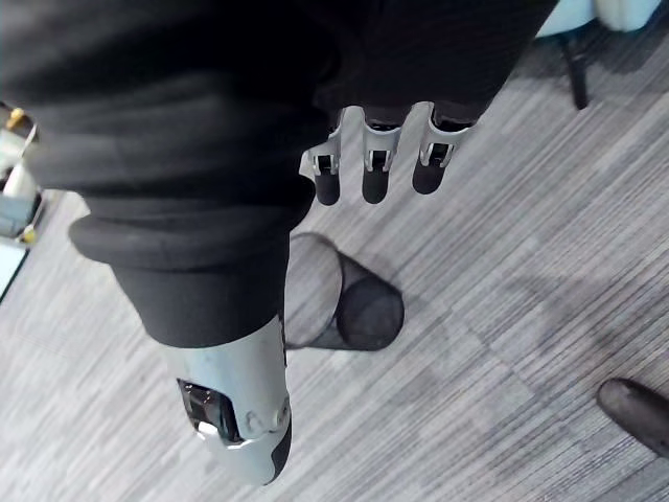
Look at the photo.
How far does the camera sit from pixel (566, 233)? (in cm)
57.1

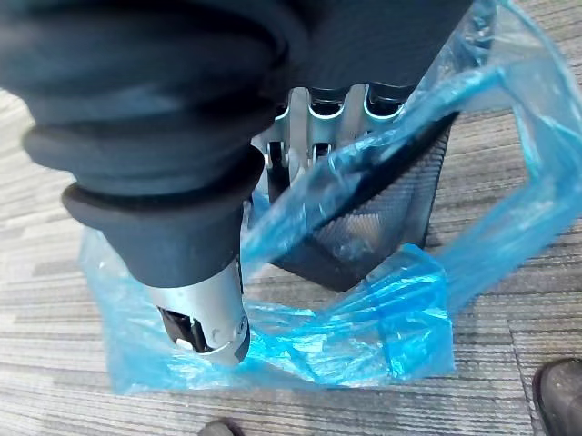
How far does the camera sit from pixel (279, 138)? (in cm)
12.6

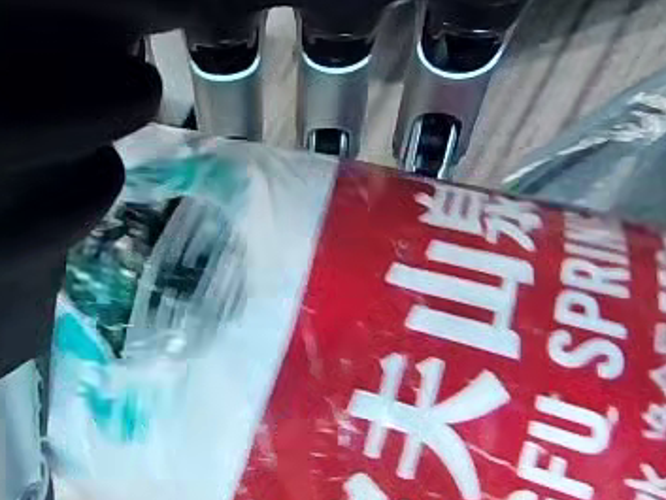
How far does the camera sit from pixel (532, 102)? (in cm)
60.0

